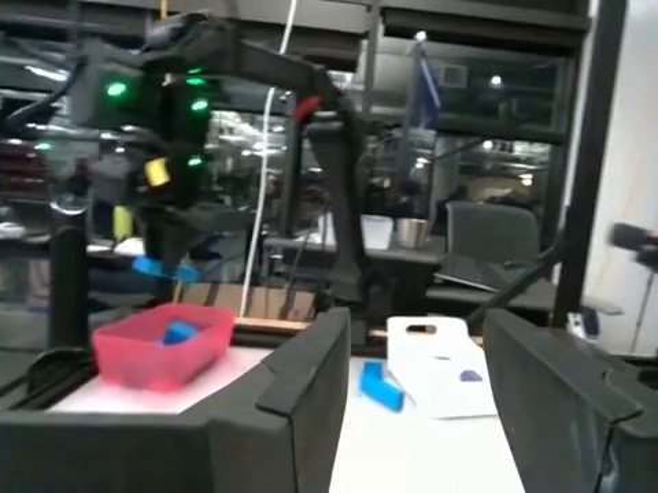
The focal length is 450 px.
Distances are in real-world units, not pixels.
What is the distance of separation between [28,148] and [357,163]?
3.10 meters

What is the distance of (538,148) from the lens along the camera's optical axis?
345.3cm

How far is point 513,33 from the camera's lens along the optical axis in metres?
3.27

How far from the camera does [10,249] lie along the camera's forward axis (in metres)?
2.96

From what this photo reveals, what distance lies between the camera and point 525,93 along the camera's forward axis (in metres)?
3.54

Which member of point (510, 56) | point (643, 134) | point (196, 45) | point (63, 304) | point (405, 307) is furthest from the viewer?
point (510, 56)

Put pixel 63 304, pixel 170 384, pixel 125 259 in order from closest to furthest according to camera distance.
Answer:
pixel 170 384, pixel 63 304, pixel 125 259

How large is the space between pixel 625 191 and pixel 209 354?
342.6 cm

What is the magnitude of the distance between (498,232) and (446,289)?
873 mm

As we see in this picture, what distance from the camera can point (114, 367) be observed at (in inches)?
23.85

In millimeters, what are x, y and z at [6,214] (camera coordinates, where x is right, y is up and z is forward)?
(-2054, 206, 2994)

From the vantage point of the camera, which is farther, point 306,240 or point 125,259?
point 125,259

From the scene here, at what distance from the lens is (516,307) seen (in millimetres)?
960

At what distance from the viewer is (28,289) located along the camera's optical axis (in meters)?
2.99

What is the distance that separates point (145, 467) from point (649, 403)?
6.2 centimetres

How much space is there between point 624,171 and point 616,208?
27.4 cm

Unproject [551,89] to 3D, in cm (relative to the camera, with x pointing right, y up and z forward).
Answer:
(183.2, 129.3, 350.3)

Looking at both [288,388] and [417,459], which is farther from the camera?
[417,459]

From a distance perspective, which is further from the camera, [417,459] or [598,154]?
[598,154]

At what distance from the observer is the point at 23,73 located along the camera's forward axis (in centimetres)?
295.4

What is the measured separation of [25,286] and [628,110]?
4275 millimetres

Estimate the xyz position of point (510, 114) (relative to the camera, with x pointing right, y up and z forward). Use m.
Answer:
(1.515, 1.104, 3.587)

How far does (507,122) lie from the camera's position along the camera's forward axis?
141.70 inches
